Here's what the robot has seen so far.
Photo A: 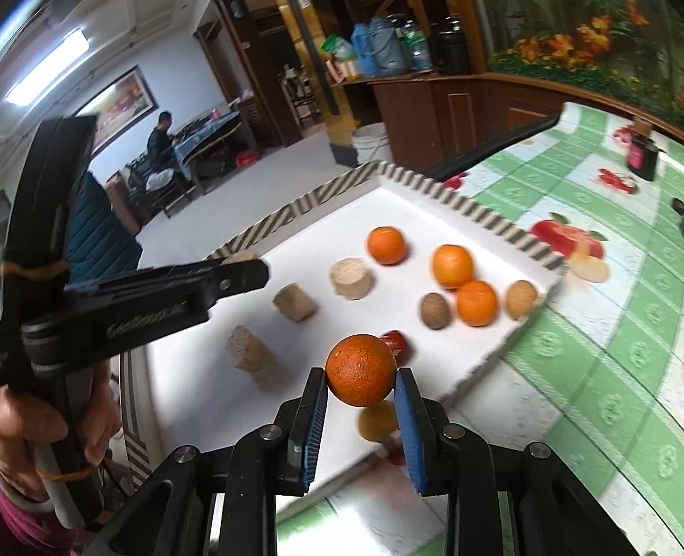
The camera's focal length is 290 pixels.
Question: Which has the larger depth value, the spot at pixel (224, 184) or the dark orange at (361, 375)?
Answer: spot at pixel (224, 184)

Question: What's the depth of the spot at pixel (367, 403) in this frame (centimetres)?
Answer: 11.0

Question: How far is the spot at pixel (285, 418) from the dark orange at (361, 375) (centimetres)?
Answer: 3.5

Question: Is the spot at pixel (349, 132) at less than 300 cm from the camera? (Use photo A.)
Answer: Yes

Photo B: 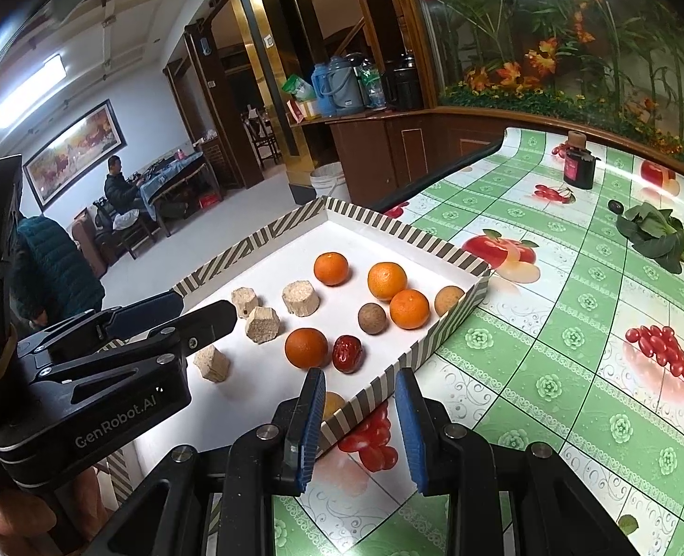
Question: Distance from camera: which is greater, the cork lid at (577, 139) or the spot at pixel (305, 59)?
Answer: spot at pixel (305, 59)

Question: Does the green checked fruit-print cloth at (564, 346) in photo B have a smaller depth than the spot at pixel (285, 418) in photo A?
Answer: No

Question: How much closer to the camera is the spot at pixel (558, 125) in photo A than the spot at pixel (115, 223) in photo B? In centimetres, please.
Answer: 233.7

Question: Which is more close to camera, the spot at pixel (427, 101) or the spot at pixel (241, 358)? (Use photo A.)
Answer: spot at pixel (241, 358)

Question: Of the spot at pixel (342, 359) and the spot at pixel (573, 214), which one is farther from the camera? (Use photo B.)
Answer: spot at pixel (573, 214)

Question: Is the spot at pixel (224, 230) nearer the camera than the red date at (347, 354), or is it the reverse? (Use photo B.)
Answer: red date at (347, 354)

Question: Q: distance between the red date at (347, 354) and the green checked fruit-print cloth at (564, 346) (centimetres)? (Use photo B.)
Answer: 16.9

